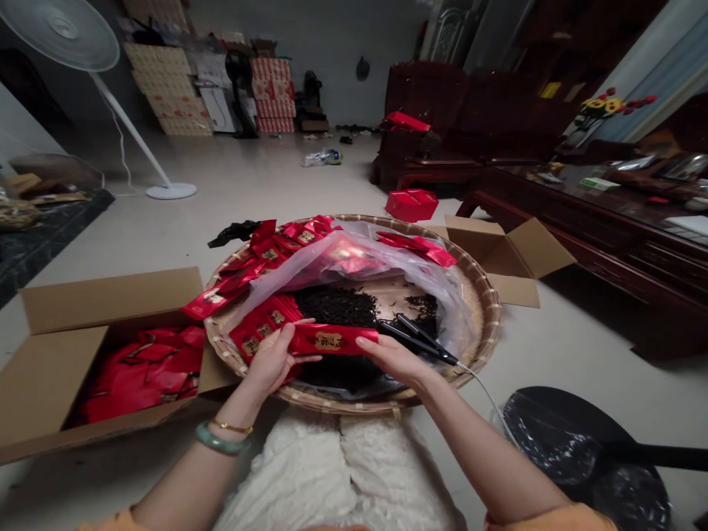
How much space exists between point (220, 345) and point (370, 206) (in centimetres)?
161.6

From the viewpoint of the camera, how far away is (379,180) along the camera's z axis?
2104 millimetres

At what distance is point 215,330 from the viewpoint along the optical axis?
1.521ft

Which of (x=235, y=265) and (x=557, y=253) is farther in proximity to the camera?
(x=557, y=253)

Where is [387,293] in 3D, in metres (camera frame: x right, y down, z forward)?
(0.085, 0.093, 0.582)

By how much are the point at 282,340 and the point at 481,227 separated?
1.192m

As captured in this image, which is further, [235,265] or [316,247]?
[235,265]

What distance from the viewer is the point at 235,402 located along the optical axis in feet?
0.938

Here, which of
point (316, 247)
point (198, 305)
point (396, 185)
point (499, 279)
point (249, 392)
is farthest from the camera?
point (396, 185)

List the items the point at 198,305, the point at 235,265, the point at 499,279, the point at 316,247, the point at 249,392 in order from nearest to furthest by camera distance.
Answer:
the point at 249,392, the point at 316,247, the point at 198,305, the point at 235,265, the point at 499,279

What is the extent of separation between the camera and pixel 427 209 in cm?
166.5

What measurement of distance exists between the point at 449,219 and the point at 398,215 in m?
0.575

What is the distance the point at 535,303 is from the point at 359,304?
0.668 m

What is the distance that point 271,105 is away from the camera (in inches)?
143.60

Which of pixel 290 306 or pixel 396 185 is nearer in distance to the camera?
pixel 290 306

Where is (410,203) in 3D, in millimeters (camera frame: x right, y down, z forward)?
(384, -567, 1578)

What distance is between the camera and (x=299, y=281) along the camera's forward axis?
0.506m

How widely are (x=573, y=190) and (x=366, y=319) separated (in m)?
3.137

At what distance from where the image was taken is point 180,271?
2.061ft

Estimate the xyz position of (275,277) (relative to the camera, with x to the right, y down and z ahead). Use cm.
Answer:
(-15.4, 3.0, 44.8)

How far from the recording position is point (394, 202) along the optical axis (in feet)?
5.442

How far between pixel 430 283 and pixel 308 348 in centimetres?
29.1

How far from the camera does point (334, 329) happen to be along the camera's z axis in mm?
354
